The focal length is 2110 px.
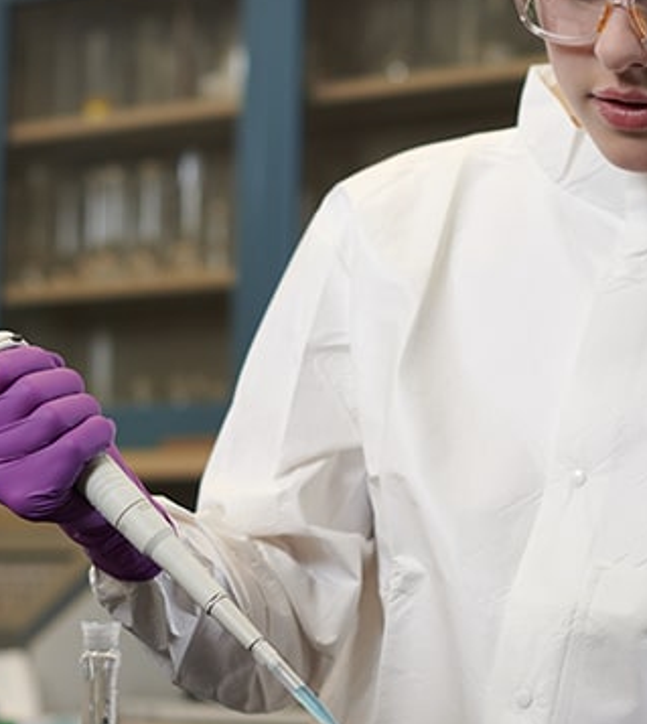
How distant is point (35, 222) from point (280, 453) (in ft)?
7.97

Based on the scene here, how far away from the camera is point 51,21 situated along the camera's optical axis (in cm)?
389

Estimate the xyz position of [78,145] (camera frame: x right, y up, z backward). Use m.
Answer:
(-0.44, 0.39, -3.85)

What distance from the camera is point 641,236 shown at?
1534 millimetres

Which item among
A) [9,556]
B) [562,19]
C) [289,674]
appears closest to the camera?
[289,674]

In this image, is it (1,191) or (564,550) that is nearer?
(564,550)

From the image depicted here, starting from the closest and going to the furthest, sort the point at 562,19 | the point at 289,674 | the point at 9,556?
the point at 289,674
the point at 562,19
the point at 9,556

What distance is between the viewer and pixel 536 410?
1.50 metres

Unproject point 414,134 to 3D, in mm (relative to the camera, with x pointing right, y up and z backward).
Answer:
(149, 371, -3453)

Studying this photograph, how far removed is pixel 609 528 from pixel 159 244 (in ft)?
7.76

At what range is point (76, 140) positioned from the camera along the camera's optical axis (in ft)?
12.6

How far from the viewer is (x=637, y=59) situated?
4.43 ft

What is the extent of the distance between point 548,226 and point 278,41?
6.63 feet

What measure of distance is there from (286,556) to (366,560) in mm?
75

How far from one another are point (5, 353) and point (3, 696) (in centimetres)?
205

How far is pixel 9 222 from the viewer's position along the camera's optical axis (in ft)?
12.8

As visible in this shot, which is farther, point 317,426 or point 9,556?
point 9,556

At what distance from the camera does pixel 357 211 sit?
160cm

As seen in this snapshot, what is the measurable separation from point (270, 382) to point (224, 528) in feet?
0.43

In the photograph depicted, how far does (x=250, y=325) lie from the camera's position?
350 centimetres

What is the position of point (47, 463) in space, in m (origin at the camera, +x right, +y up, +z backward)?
(-0.15, -0.06, -1.16)

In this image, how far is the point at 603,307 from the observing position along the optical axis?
151 cm
